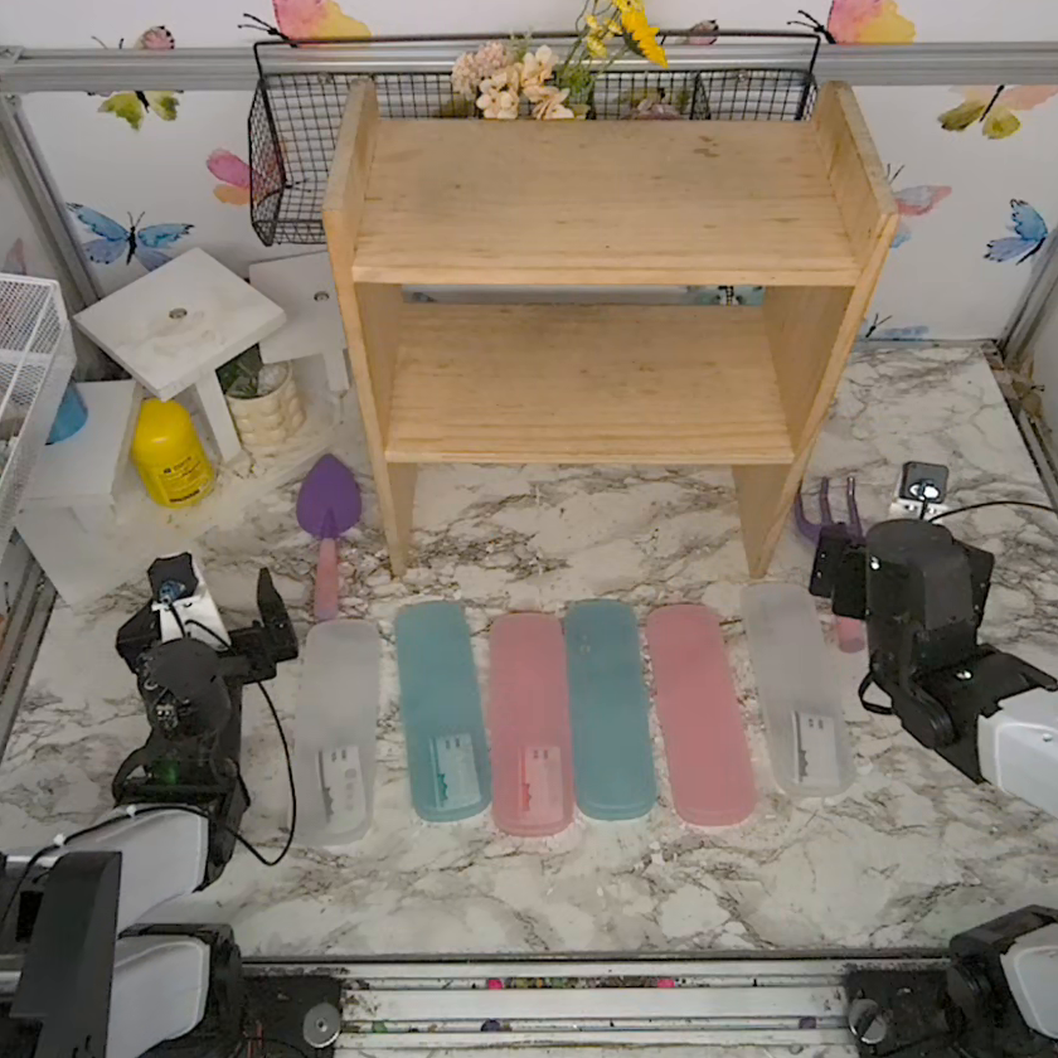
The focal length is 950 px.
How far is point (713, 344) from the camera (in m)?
0.965
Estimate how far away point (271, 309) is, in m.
0.956
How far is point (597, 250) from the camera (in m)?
0.706
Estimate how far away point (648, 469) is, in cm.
111.5
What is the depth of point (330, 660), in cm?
97.1
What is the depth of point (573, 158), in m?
0.782
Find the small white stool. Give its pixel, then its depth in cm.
(175, 328), 94.2 cm
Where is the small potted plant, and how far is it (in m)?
(263, 398), 1.065 m
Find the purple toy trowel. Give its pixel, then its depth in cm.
(329, 495), 109.4 cm
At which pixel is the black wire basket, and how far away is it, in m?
(289, 129), 0.987 m
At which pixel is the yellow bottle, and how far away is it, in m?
(170, 455), 0.994 m
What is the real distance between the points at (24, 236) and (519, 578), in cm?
68.0
